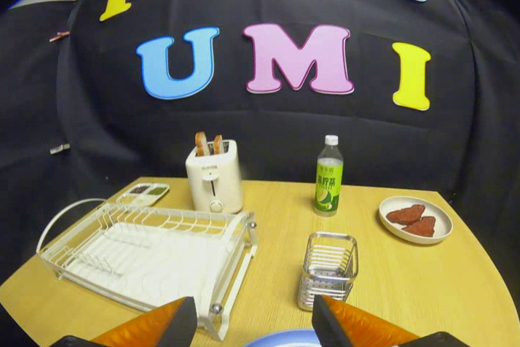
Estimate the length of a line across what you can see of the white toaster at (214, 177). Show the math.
True size: about 11.8 cm
Opposite edges: (189, 181), (239, 175)
Size in pixels = sqrt((239 - 189)^2 + (181 - 175)^2) = 50 px
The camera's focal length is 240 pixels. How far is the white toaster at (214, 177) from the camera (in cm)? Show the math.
Depth = focal length * true size / size in pixels = 240 * 11.8 / 50 = 56.6 cm
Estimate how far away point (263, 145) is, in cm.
78.1
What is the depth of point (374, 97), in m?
0.65
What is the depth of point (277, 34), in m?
0.57
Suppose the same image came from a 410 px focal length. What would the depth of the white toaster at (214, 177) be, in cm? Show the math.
Depth = focal length * true size / size in pixels = 410 * 11.8 / 50 = 96.8 cm
